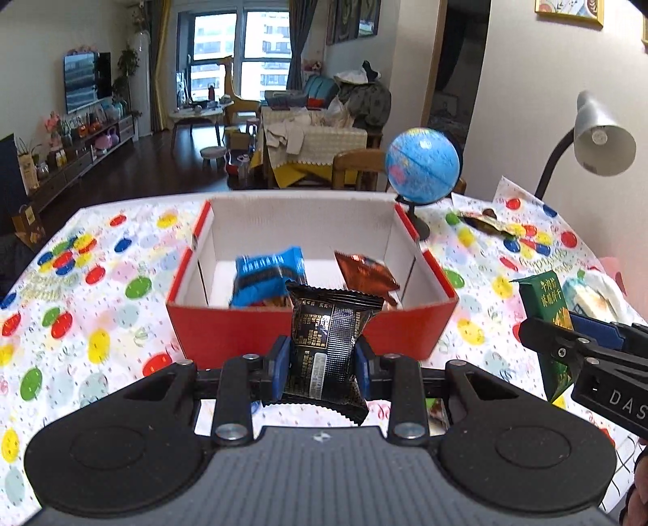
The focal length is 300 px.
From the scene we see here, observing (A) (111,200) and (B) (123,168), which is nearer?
(A) (111,200)

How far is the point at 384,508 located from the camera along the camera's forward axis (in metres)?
0.038

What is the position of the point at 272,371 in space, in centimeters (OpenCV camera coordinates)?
(-1.6, 3.5, 9.8)

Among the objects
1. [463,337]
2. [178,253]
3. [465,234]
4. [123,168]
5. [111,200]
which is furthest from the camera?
[123,168]

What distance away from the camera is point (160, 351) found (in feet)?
1.049

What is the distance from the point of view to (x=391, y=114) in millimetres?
1987

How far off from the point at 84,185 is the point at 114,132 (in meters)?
1.119

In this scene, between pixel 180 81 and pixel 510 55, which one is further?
pixel 180 81

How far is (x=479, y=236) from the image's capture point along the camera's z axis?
2.015 ft

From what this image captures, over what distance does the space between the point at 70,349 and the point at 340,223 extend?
1.431ft

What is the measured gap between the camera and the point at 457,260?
525 mm

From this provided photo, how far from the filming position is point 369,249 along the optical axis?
487mm

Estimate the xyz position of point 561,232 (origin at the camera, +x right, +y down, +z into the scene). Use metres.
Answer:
(0.578, -0.087, 0.553)

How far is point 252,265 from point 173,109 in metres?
4.942

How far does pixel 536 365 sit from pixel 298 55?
491.8 cm

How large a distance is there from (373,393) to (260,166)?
7.446 feet

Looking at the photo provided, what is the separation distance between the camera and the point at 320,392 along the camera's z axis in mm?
124

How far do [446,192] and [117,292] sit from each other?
0.575 m

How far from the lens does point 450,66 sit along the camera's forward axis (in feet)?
12.218

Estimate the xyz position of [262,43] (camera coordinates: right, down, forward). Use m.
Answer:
(-0.906, -3.542, 3.734)

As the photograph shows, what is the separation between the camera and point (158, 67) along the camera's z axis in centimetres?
333.8

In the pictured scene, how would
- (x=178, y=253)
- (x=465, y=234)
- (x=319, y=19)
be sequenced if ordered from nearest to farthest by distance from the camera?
(x=178, y=253)
(x=465, y=234)
(x=319, y=19)
